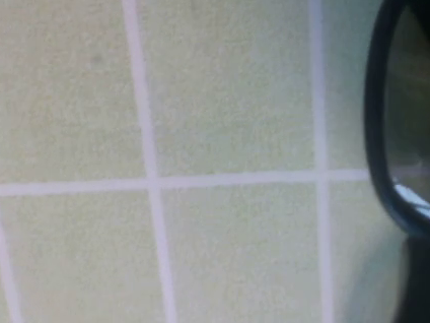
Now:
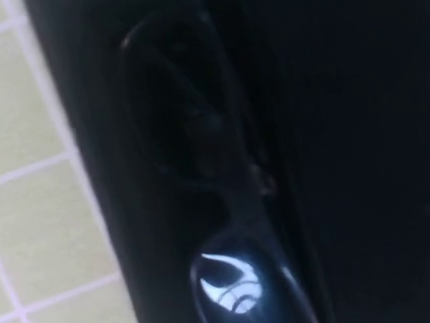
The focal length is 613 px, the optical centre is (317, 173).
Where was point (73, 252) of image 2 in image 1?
out of view
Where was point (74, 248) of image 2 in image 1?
out of view
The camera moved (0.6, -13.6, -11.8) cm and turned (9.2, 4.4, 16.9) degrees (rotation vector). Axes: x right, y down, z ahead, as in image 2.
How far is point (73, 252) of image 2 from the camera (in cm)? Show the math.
Same point in image 1: out of view, so can't triangulate
Depth by eye ~ 22.3 cm
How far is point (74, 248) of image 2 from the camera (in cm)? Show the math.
Same point in image 1: out of view, so can't triangulate
Depth by eye ~ 22.3 cm
